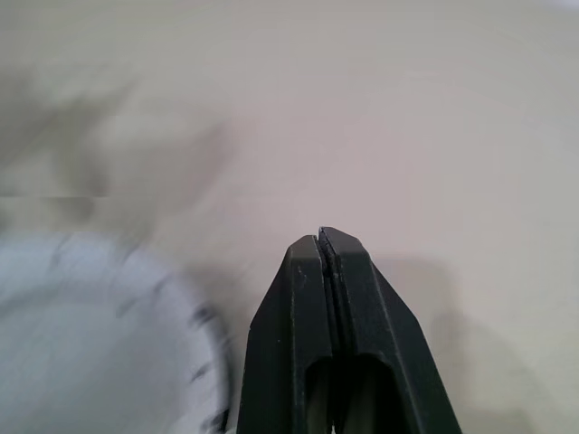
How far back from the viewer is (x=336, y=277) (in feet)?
0.23

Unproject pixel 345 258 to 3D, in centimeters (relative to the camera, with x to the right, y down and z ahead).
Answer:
(1.3, 0.9, 7.4)

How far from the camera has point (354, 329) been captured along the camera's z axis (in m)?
0.06

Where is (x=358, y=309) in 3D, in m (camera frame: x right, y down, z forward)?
(0.013, 0.017, 0.063)

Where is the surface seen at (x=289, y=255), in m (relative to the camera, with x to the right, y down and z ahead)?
(0.001, 0.008, 0.078)

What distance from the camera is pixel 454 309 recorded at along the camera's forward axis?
0.480 feet

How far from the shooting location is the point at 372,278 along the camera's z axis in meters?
0.07

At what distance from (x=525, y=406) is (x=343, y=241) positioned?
0.10m

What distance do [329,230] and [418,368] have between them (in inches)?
1.66

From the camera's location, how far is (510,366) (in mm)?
130

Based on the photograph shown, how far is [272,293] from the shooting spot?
0.07 m

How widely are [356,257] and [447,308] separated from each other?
9.5cm

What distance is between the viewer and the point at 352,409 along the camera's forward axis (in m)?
0.06

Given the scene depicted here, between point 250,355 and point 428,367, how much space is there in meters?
0.03

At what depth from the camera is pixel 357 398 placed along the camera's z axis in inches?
2.45

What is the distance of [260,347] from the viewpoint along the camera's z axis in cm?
6.1
